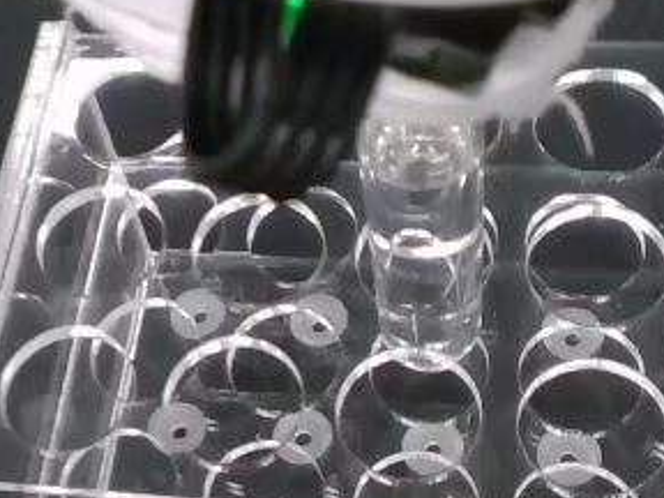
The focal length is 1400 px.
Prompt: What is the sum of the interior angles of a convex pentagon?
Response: The interior angles of a convex pentagon sum to 540 degrees.

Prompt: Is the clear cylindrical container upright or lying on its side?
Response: Upright

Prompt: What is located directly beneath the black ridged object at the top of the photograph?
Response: A transparent rack with round holes

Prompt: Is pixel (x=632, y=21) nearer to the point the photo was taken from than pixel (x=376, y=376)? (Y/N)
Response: N

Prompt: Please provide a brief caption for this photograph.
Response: Clear vial above a transparent rack

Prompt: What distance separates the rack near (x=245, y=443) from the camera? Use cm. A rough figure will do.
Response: 26

